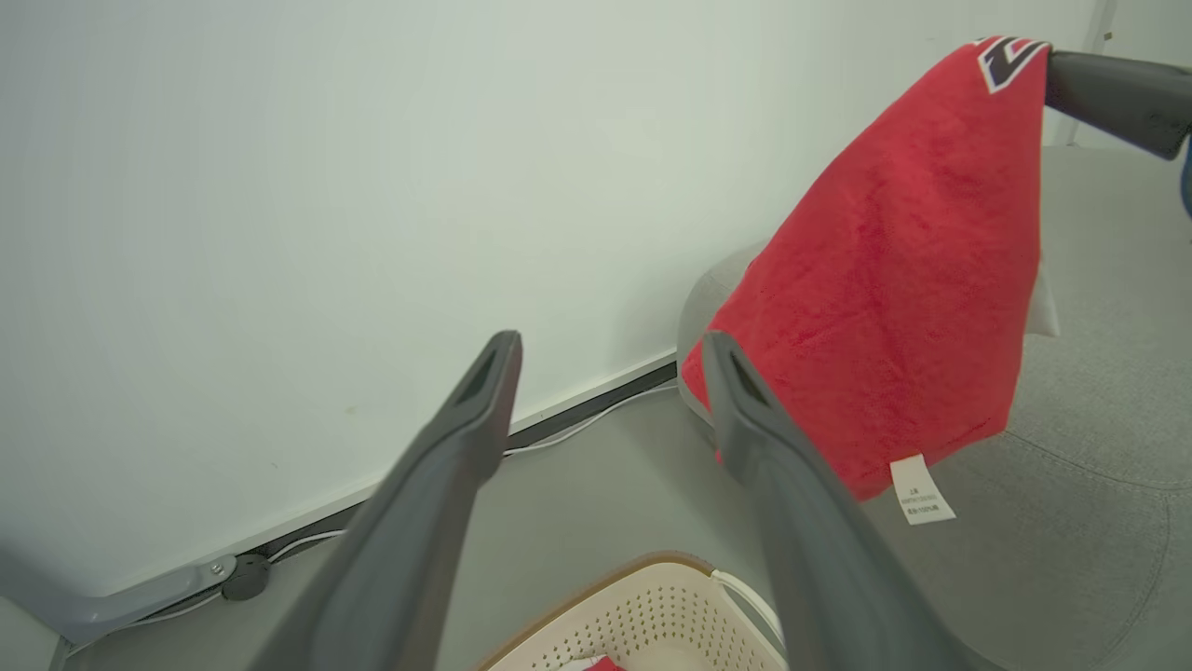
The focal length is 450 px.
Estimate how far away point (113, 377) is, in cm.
44.0
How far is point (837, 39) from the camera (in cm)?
72.2
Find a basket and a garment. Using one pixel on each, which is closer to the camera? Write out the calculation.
Basket: at (659, 618), depth ≈ 47.7 cm
Garment: at (871, 313), depth ≈ 18.7 cm
Compare the depths: 18.7 < 47.7
Closer: garment
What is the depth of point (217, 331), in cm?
47.6
